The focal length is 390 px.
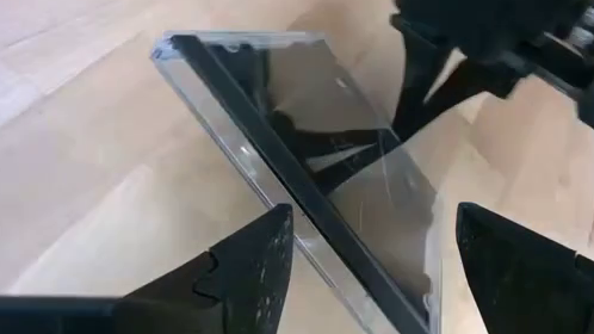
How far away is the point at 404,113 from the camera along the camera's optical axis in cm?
22.8

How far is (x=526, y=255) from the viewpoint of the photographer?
0.069 metres

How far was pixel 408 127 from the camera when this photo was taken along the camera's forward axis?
232mm

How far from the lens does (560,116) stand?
0.334m

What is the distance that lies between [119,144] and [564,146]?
0.350m

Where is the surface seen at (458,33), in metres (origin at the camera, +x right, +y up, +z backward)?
(0.060, 0.049, -0.137)

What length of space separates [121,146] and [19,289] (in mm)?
67

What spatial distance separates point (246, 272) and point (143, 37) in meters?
0.169

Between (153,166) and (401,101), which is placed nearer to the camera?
(153,166)

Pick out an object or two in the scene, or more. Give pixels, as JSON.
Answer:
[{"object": "case", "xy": [348, 161]}]

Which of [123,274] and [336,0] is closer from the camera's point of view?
[123,274]

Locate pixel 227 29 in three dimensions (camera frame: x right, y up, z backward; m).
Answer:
(-0.039, 0.078, -0.220)

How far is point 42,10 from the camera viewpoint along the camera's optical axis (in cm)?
18.4

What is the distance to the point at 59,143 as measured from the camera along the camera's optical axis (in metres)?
0.173

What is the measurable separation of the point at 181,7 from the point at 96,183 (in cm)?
10.4

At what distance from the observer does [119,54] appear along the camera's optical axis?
193 mm

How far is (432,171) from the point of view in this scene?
0.253 m
